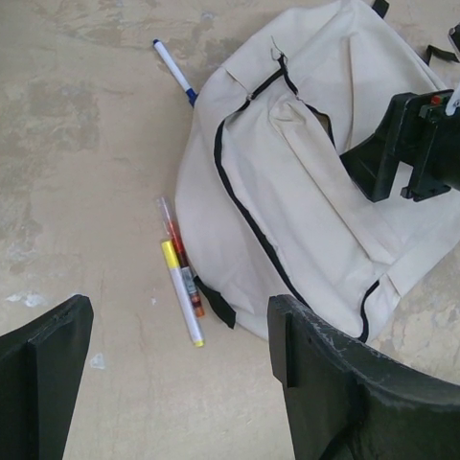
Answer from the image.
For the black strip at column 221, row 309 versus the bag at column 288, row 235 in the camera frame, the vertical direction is down.
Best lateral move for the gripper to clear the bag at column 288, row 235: left.
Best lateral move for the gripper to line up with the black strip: right.
